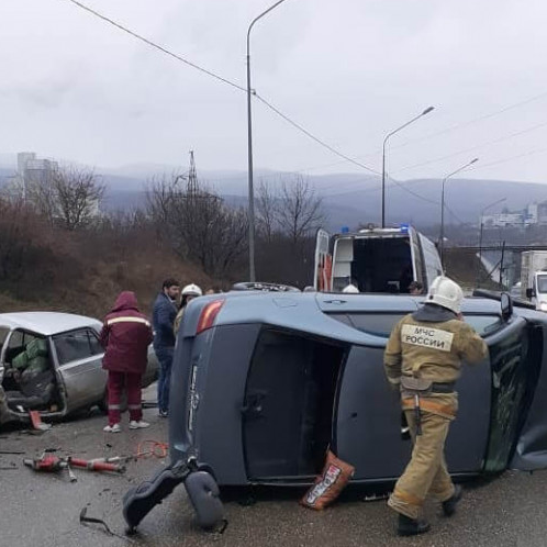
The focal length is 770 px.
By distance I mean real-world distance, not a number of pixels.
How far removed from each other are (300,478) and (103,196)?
120 feet

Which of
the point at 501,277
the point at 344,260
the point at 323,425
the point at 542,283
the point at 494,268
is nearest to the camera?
the point at 323,425

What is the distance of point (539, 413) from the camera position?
617 cm

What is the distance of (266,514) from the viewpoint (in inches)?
207

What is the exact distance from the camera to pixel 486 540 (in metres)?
4.68

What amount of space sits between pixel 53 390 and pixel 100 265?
66.9 ft

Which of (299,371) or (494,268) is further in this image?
(494,268)

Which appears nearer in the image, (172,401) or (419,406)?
(419,406)

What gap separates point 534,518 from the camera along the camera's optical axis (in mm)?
5072

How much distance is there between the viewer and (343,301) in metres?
5.69

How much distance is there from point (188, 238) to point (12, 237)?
1336 centimetres

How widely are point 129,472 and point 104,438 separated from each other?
164 cm

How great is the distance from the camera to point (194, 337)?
547cm

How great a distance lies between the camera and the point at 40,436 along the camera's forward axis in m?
8.46

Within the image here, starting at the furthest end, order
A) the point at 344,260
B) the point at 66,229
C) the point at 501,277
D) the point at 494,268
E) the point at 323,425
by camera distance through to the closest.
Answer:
1. the point at 494,268
2. the point at 501,277
3. the point at 66,229
4. the point at 344,260
5. the point at 323,425

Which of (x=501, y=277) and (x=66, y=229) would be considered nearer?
(x=66, y=229)

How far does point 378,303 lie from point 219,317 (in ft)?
4.11

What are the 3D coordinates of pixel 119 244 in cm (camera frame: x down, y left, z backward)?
(-119, 635, -3209)

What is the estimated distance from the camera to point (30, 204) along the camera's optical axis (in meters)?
28.2

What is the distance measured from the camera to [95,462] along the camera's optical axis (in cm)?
671

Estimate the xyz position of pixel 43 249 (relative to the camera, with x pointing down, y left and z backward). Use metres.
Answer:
(-0.78, 7.68, -26.16)

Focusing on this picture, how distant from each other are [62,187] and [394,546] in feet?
115

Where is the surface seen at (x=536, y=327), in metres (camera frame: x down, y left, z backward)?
(0.43, -2.10, -6.00)
